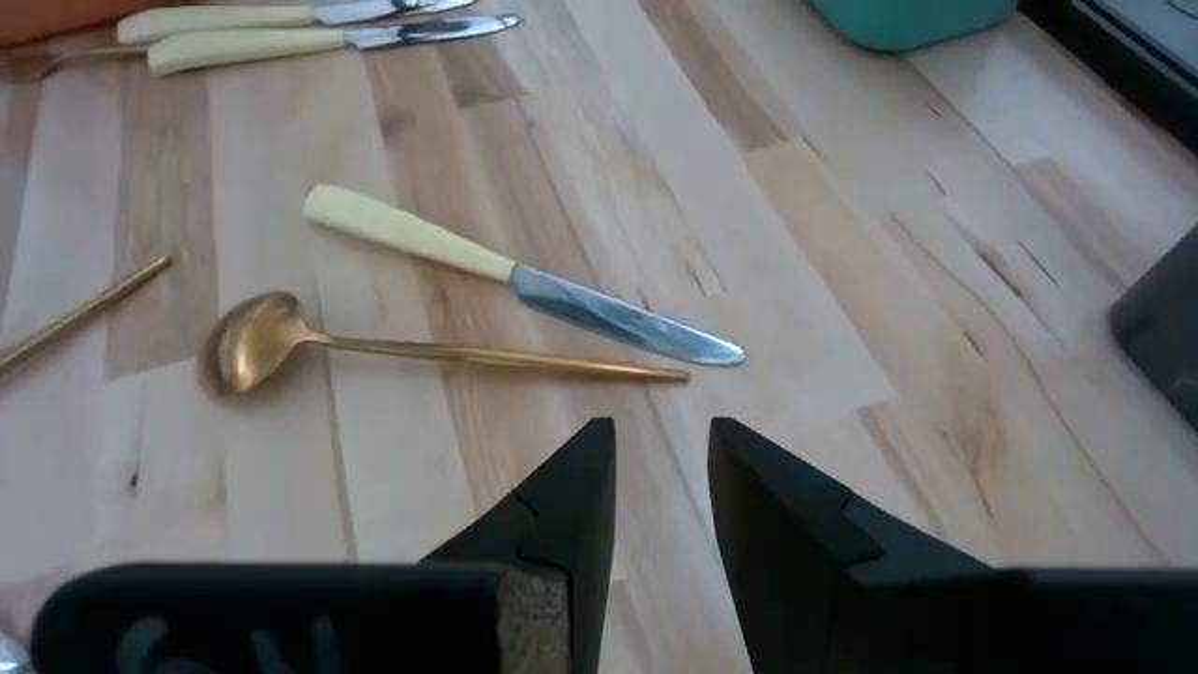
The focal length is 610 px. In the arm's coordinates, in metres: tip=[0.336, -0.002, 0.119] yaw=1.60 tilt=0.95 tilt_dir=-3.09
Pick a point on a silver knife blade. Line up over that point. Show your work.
Silver knife blade: pixel (568, 300)
Where the gripper would land: (654, 585)
Offset right in the picture ~ -0.035 m
Offset up in the picture ~ 0.119 m
Picture right, in the arm's axes = (cos(yaw), sin(yaw)) = (cos(1.60), sin(1.60)) = (-0.029, 1.000)
Picture up, in the arm's axes = (-sin(yaw), cos(yaw)) = (-1.000, -0.029)
Move = offset right * picture right + offset up * picture up = -0.035 * (-0.029, 1.000) + 0.119 * (-1.000, -0.029) = (-0.118, -0.038) m
Target = tip + move = (0.336, -0.002) + (-0.118, -0.038) = (0.218, -0.040) m
Length of the move = sqrt((-0.118)**2 + (-0.038)**2) = 0.124 m
Already lined up (within 0.02 m)? 0.124 >= 0.02, so no
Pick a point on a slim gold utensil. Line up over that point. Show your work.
Slim gold utensil: pixel (251, 343)
Where the gripper would land: (654, 585)
Offset right in the picture ~ -0.162 m
Offset up in the picture ~ 0.088 m
Picture right, in the arm's axes = (cos(yaw), sin(yaw)) = (cos(1.60), sin(1.60)) = (-0.029, 1.000)
Picture up, in the arm's axes = (-sin(yaw), cos(yaw)) = (-1.000, -0.029)
Move = offset right * picture right + offset up * picture up = -0.162 * (-0.029, 1.000) + 0.088 * (-1.000, -0.029) = (-0.083, -0.165) m
Target = tip + move = (0.336, -0.002) + (-0.083, -0.165) = (0.253, -0.167) m
Length of the move = sqrt((-0.083)**2 + (-0.165)**2) = 0.185 m
Already lined up (within 0.02 m)? 0.185 >= 0.02, so no
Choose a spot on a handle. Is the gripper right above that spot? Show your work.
Handle: pixel (339, 208)
Where the gripper would land: (654, 585)
Offset right in the picture ~ -0.144 m
Offset up in the picture ~ 0.164 m
Picture right, in the arm's axes = (cos(yaw), sin(yaw)) = (cos(1.60), sin(1.60)) = (-0.029, 1.000)
Picture up, in the arm's axes = (-sin(yaw), cos(yaw)) = (-1.000, -0.029)
Move = offset right * picture right + offset up * picture up = -0.144 * (-0.029, 1.000) + 0.164 * (-1.000, -0.029) = (-0.160, -0.149) m
Target = tip + move = (0.336, -0.002) + (-0.160, -0.149) = (0.176, -0.151) m
Length of the move = sqrt((-0.160)**2 + (-0.149)**2) = 0.219 m
Lined up (within 0.02 m)? 0.219 >= 0.02, so no
